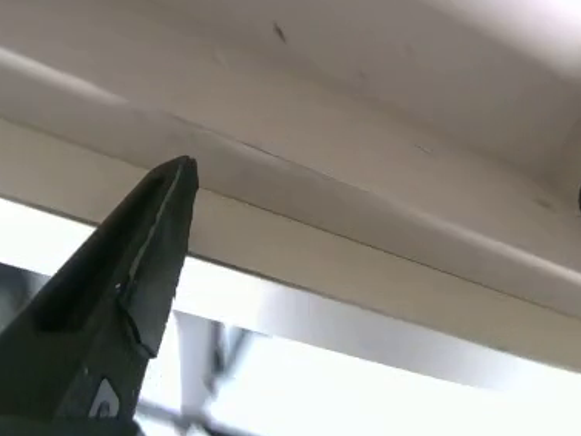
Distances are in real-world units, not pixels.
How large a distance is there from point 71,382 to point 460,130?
0.258m

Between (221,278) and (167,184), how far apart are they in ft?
0.125

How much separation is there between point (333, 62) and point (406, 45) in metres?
0.040

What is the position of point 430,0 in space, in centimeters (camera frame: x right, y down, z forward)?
(7.3, -11.4, 25.1)

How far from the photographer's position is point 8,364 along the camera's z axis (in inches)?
3.03

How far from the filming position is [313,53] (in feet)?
0.869

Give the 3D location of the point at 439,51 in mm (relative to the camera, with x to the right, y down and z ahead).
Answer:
(82, -91, 264)

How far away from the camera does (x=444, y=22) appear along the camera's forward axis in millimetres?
256

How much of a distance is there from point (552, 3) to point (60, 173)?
0.819 feet

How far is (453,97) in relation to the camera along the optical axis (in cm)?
27.7

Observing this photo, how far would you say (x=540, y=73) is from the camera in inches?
10.57

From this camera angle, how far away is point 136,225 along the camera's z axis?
10.2cm

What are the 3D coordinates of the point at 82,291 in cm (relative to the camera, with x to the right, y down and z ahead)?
(-3.4, 1.2, 9.0)

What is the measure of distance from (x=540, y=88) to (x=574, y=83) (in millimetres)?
20

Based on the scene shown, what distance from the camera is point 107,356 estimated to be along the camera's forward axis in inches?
3.30

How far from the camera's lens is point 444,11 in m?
0.253

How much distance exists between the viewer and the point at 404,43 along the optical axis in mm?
262

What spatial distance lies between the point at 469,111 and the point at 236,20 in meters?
0.138
